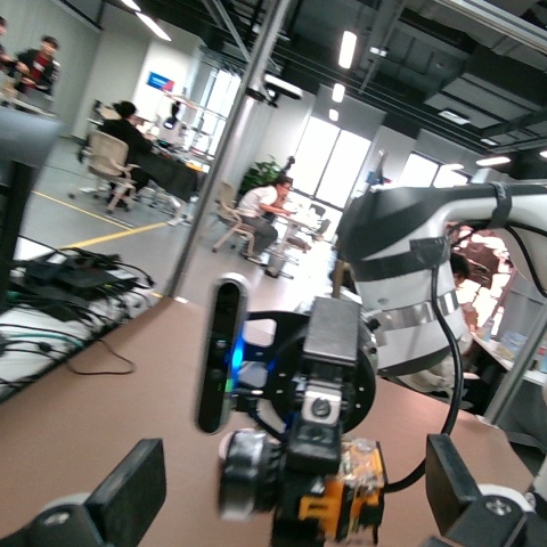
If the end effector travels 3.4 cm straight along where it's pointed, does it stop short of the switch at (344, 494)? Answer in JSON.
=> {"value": true}
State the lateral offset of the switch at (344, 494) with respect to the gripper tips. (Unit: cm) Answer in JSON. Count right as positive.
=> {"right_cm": 2.0}
